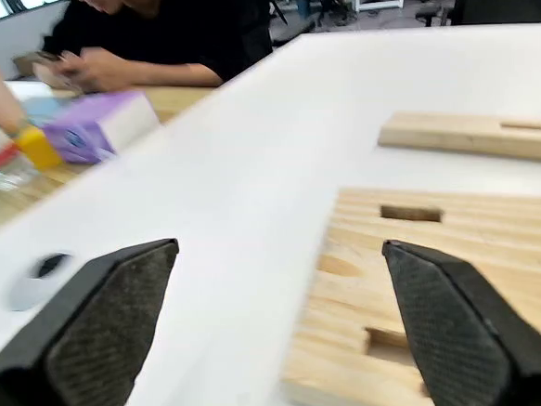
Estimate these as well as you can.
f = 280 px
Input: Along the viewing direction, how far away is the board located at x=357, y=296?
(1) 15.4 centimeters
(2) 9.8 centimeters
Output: 1
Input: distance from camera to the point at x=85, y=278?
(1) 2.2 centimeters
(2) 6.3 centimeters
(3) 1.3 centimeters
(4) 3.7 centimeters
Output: 2
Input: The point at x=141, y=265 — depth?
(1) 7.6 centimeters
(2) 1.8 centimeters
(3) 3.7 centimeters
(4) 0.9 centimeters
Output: 1
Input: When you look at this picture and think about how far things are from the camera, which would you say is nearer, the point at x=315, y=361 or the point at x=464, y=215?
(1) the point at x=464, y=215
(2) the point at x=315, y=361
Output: 2
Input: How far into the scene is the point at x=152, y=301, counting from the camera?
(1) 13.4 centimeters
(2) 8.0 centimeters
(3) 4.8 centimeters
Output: 2
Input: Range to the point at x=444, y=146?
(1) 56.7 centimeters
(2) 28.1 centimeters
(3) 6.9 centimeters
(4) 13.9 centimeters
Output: 2
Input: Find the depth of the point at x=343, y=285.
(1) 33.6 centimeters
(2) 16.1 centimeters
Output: 2
